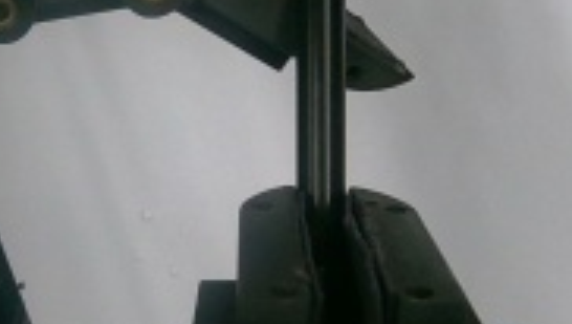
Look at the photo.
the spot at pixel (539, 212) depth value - 242 mm.
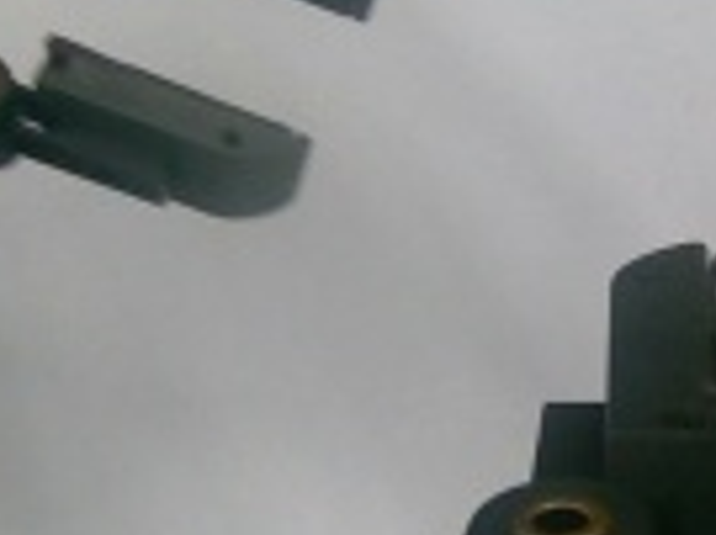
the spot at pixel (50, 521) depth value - 349 mm.
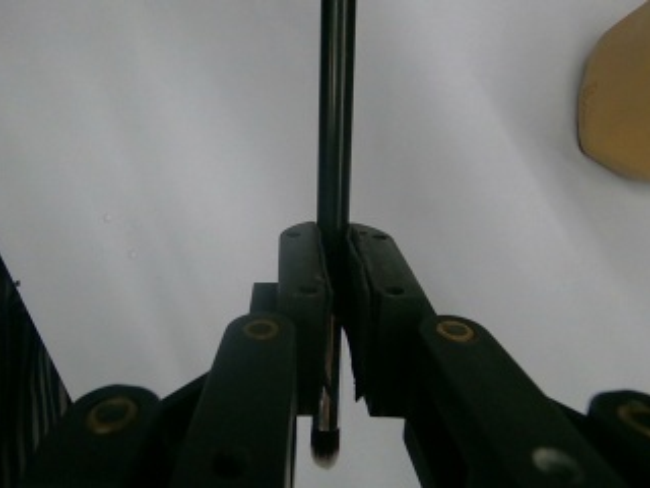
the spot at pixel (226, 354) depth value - 64 mm.
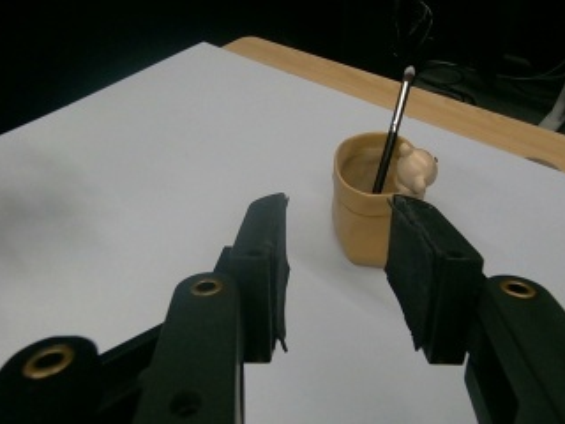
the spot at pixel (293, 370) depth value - 261 mm.
